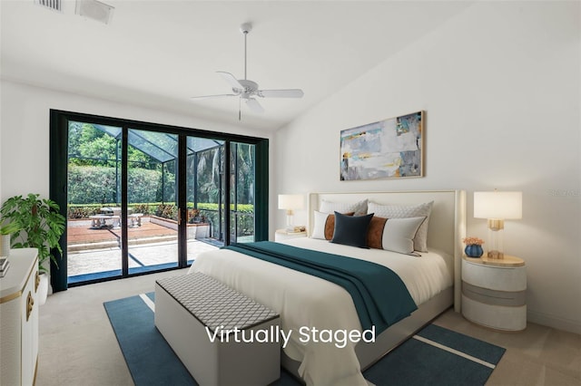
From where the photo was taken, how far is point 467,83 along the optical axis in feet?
10.0

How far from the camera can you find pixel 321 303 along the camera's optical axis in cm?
171

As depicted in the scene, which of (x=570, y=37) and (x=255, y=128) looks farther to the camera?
(x=255, y=128)

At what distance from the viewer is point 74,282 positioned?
3676 millimetres

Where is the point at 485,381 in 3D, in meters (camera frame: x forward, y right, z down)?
(1.81, 1.24, 1.20)

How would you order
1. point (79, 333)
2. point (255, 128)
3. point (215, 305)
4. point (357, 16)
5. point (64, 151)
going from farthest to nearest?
point (255, 128) > point (64, 151) > point (357, 16) > point (79, 333) > point (215, 305)

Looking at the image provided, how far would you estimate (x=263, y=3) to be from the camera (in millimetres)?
2584

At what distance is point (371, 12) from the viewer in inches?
113

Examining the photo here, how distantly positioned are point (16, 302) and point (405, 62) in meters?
4.11

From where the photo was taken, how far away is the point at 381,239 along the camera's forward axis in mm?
3004

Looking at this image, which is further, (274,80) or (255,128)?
(255,128)

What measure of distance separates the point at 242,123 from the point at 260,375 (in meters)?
4.14

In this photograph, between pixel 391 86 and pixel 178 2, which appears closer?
pixel 178 2

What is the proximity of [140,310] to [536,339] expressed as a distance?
3619 millimetres

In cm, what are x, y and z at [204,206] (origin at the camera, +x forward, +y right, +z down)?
(483, -145, 22)

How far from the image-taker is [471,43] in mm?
3029

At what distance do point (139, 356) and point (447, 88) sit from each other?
3909 millimetres

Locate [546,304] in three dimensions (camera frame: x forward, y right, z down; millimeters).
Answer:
(2639, 2368, 1039)

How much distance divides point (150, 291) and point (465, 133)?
408cm

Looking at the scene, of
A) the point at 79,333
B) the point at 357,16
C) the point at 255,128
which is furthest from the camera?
the point at 255,128

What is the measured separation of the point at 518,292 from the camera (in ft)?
8.19

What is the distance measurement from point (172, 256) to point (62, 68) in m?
2.84

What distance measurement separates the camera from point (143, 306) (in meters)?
3.00
